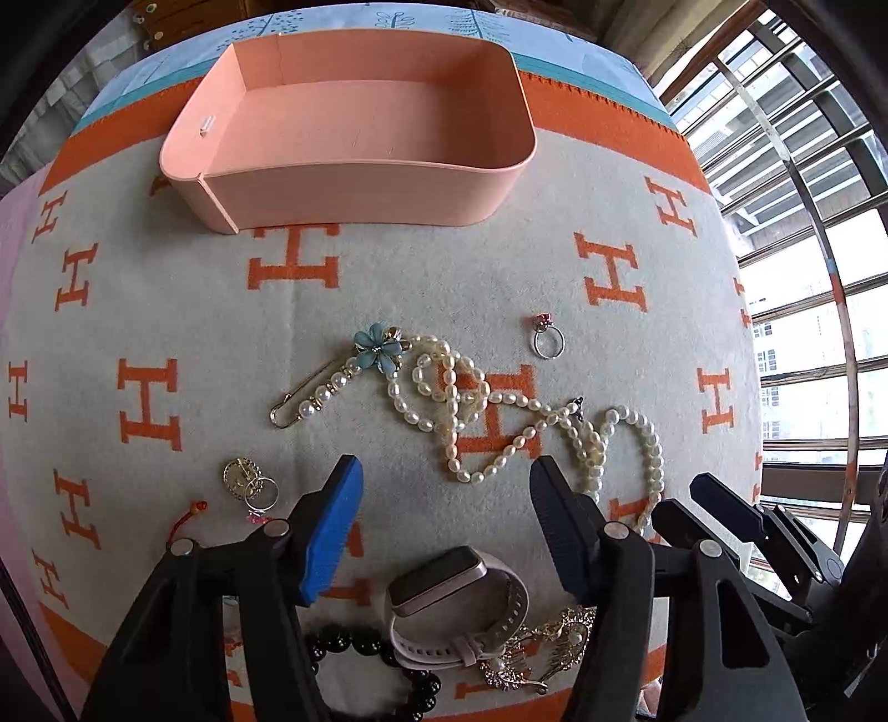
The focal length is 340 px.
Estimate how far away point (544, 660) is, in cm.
14.4
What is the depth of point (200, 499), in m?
0.124
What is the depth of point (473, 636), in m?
0.135
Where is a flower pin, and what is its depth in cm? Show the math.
Position in the image: (381, 347)
Opposite edges: (354, 340), (402, 354)
Apparent span = sqrt((402 - 354)^2 + (354 - 340)^2) = 50 px
Real span: about 2.1 cm
Depth = focal length * real span / apparent span = 340 * 2.1 / 50 = 14.3 cm
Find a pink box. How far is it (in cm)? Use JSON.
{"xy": [331, 126], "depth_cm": 15.3}
